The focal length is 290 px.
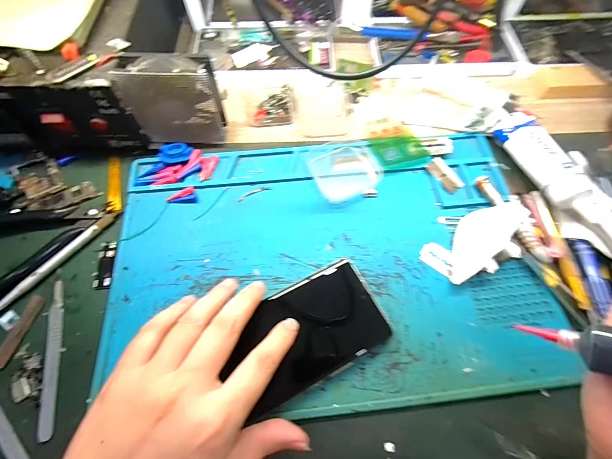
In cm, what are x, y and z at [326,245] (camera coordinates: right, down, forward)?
(1.9, 1.4, 27.0)

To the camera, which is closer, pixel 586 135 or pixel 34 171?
pixel 34 171

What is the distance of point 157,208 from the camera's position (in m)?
0.282

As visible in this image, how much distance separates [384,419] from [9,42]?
390mm

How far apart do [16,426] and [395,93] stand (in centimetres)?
46.6

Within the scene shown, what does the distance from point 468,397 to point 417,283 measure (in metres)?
0.090

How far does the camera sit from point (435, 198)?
29.1 cm

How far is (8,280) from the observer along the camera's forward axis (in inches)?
9.83

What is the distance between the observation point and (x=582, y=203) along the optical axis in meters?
0.251

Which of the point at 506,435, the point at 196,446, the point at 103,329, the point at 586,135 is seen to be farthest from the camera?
the point at 586,135

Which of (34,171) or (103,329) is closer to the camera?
(103,329)

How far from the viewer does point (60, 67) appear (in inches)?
9.45

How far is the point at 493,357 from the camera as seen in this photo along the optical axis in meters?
0.231

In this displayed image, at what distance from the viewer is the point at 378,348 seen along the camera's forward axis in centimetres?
23.3

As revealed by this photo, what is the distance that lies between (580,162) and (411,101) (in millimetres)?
182

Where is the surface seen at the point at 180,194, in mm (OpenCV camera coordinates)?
(-125, -35, 290)

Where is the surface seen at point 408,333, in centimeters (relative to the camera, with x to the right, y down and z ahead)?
(8.4, 8.5, 23.9)

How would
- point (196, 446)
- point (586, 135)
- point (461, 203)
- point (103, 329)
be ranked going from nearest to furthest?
1. point (196, 446)
2. point (103, 329)
3. point (461, 203)
4. point (586, 135)

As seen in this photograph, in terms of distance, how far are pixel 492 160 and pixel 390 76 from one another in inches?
6.36

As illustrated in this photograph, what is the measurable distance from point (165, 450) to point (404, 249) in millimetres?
222

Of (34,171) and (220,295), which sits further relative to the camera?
(34,171)

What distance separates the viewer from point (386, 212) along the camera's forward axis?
0.284 metres

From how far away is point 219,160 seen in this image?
0.997ft
